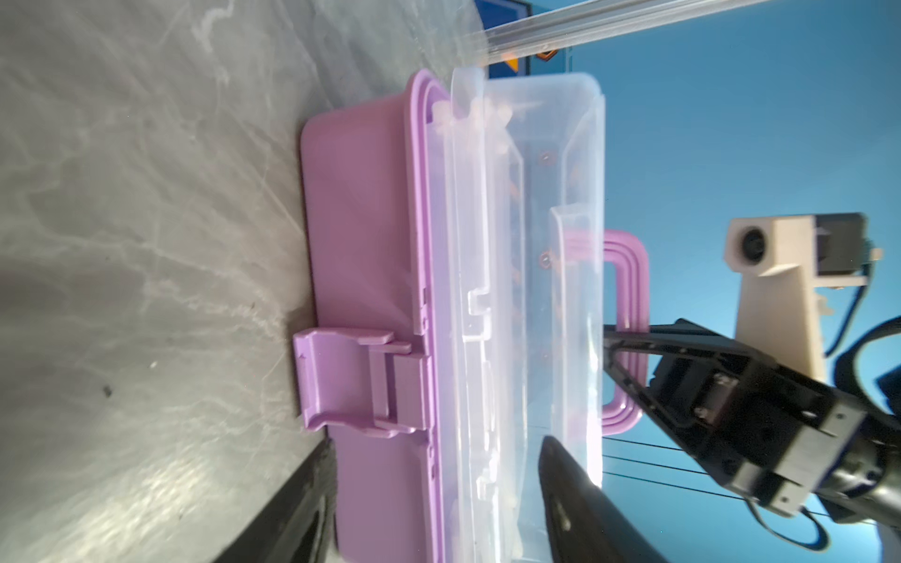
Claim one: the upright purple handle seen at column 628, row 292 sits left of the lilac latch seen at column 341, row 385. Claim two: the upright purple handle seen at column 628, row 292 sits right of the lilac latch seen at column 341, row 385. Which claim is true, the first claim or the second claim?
the second claim
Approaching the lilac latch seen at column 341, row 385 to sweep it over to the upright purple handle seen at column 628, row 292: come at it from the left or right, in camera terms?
left
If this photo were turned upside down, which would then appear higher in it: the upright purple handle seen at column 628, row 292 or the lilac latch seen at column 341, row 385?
the lilac latch
